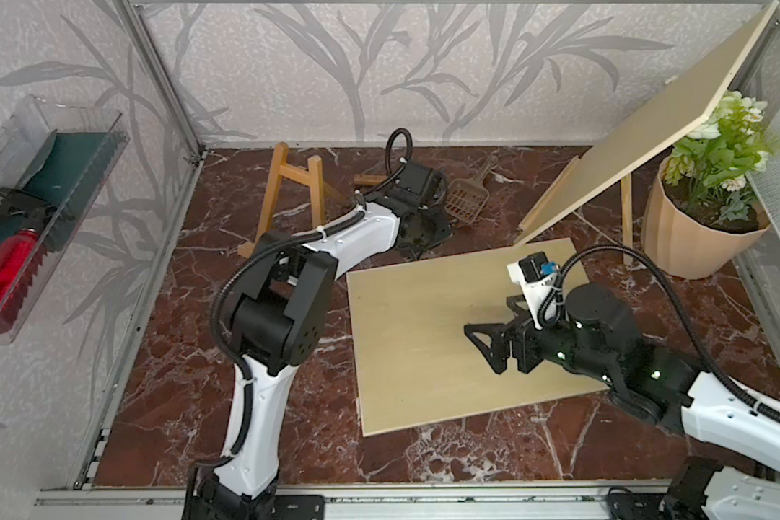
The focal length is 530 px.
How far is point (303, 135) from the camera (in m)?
1.252
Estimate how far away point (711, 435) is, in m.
0.539
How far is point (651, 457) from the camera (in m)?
0.814
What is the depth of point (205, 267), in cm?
103.3
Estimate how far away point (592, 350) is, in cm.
60.9
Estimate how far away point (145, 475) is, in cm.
80.2
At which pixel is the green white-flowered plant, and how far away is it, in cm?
(720, 161), 84.0 cm
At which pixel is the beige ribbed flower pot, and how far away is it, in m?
(674, 243), 0.932 m
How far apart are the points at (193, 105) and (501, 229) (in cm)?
72.6
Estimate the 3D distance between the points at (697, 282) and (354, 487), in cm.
70.6
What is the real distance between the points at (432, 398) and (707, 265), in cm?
54.5
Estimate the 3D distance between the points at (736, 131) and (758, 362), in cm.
40.2
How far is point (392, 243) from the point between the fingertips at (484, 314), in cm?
17.0
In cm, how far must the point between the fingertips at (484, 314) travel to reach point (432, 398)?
19.3
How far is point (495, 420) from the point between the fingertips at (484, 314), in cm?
20.3
